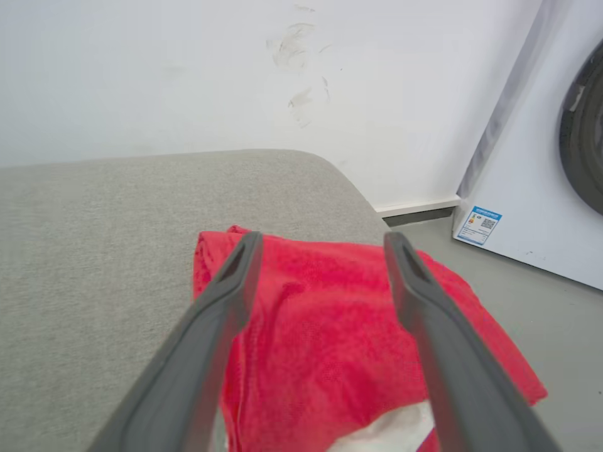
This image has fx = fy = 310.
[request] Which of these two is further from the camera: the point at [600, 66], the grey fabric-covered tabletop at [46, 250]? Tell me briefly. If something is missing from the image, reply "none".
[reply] The point at [600, 66] is deeper.
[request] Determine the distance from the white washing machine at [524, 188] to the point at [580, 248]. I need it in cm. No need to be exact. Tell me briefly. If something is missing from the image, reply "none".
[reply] Approximately 22 centimetres.
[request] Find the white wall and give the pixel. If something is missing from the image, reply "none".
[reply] [109, 75]
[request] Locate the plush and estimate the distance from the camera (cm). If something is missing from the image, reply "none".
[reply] none
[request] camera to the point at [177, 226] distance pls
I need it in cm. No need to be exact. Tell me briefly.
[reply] I'd estimate 28 centimetres.
